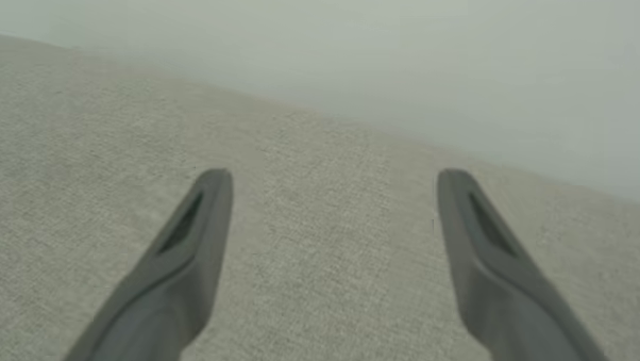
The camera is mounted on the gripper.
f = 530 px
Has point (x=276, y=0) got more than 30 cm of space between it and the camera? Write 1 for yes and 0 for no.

1

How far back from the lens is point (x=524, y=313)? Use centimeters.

7.4 cm

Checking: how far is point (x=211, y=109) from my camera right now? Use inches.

15.6 in

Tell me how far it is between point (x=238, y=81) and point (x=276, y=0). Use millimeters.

118 mm

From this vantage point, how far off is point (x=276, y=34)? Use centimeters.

55.5 cm

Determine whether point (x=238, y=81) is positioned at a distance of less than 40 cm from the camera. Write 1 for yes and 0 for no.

0

